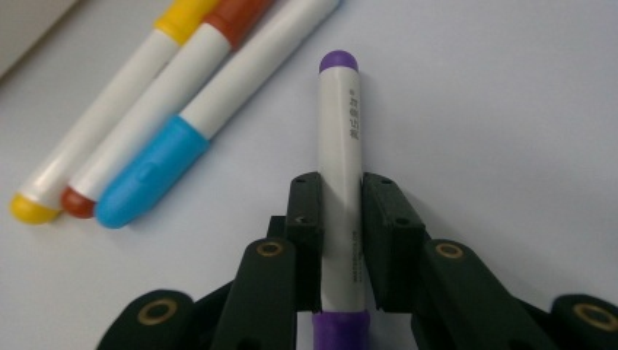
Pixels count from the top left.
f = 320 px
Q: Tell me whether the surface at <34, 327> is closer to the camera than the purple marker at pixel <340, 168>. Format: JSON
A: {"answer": false}
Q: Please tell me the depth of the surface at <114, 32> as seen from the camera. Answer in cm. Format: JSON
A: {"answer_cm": 14.9}
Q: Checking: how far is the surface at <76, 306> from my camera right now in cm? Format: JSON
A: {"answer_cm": 11.8}
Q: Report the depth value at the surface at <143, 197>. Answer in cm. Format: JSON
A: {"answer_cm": 11.3}
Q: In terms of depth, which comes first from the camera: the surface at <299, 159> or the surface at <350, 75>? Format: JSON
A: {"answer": "surface at <350, 75>"}
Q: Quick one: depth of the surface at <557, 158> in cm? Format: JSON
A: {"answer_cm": 11.4}
